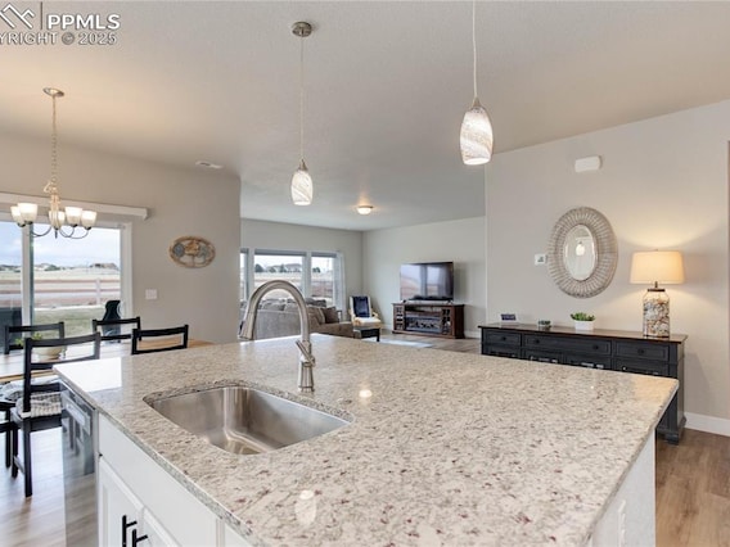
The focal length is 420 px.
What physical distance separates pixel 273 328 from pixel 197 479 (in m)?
6.34

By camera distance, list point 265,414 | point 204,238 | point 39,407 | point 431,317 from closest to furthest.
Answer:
1. point 265,414
2. point 39,407
3. point 204,238
4. point 431,317

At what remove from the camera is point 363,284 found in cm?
1098

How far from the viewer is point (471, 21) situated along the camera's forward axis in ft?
6.89

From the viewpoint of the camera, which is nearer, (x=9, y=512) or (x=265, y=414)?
(x=265, y=414)

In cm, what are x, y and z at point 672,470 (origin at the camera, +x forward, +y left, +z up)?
(263, -195, -125)

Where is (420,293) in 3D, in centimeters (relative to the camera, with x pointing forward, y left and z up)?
(938, -126, -45)

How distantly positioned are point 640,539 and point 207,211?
4.91 meters

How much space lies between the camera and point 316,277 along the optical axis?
397 inches

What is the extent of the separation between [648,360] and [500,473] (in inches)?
116

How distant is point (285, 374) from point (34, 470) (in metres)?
2.39

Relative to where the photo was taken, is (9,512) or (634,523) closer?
(634,523)

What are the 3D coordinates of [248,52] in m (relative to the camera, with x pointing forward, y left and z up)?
(2.39, 0.66, 1.26)

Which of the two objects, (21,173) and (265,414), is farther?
(21,173)

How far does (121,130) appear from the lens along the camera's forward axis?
11.7 ft

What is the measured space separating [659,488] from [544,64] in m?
2.61

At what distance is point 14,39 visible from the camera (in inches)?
89.1

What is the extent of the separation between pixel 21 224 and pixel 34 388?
4.47 ft

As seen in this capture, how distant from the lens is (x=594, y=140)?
374 centimetres

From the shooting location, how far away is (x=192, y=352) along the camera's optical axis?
2.12 m

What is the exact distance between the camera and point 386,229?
10346 mm

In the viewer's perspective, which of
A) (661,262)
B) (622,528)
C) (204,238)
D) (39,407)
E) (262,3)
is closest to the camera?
(622,528)

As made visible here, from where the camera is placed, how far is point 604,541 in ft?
2.59
